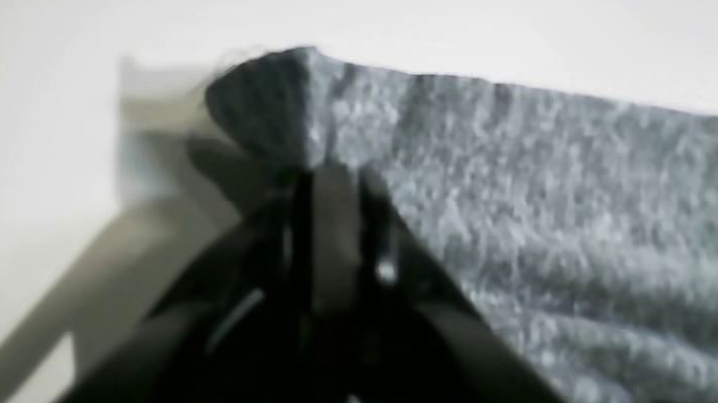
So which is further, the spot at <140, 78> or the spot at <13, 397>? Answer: the spot at <140, 78>
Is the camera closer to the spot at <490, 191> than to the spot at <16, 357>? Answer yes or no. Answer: no
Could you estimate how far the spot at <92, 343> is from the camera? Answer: 0.117 meters
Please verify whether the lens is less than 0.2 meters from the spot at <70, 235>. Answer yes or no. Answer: yes
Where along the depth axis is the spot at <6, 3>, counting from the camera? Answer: 0.136 meters
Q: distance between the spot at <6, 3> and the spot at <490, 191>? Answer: 0.129 meters
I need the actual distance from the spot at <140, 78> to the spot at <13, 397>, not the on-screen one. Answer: 0.079 meters
